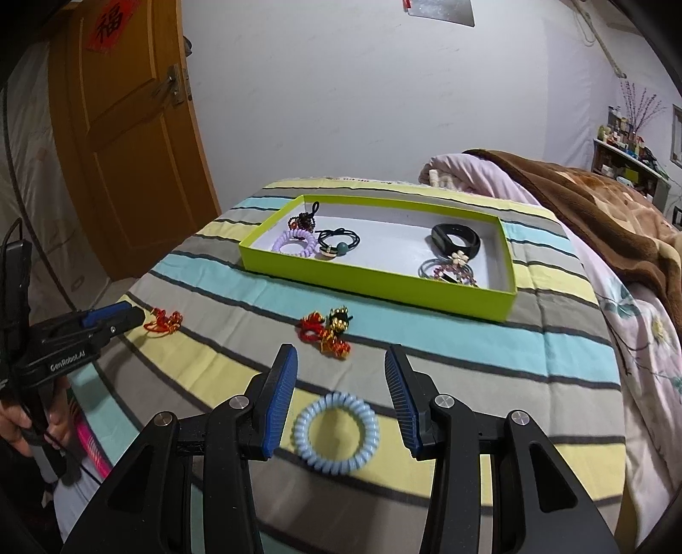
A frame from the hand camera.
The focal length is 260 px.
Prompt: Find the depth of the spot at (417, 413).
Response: 7 cm

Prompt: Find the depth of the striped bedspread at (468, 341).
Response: 19 cm

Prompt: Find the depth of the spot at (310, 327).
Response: 21 cm

